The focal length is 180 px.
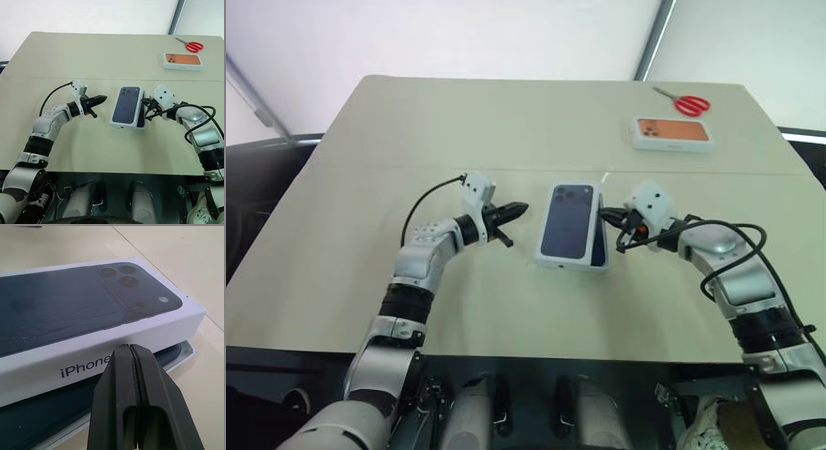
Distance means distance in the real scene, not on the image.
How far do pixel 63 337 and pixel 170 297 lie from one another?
84mm

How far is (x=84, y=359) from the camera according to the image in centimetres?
9.6

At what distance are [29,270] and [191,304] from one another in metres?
0.124

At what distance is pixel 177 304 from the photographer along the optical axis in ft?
0.422

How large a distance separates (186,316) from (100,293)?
0.060 m

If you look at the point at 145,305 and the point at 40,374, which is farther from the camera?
the point at 145,305

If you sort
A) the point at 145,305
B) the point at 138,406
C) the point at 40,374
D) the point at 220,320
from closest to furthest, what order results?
1. the point at 138,406
2. the point at 40,374
3. the point at 145,305
4. the point at 220,320

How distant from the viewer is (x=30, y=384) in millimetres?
90

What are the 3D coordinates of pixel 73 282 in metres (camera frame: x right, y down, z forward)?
(-0.029, -0.041, 0.136)

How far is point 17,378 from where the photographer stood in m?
0.084

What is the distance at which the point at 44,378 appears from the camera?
9.1 cm

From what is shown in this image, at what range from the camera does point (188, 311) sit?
0.124 m

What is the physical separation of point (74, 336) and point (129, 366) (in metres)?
0.037

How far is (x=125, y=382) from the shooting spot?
6.4 centimetres

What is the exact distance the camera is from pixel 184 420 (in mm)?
56

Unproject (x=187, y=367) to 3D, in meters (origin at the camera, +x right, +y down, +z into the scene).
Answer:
(0.069, 0.027, 0.168)

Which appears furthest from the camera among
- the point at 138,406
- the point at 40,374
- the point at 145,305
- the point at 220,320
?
the point at 220,320

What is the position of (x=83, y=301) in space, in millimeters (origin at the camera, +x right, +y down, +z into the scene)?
(-18, -24, 119)

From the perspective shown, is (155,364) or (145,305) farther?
(145,305)

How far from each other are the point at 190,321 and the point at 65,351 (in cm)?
8.8

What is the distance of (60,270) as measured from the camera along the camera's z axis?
14.7 cm

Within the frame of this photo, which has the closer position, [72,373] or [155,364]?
[155,364]
